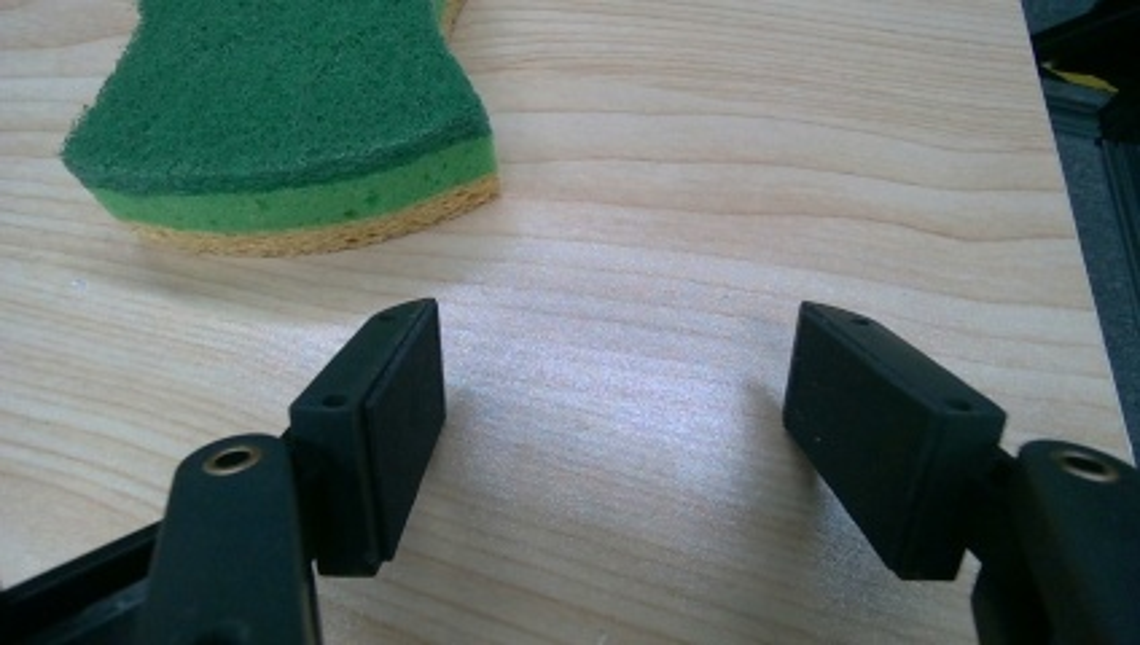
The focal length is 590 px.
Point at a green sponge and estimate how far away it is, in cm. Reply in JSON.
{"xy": [280, 122], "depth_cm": 10.5}
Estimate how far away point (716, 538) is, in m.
0.099
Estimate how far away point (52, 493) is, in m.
0.101
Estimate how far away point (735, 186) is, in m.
0.135
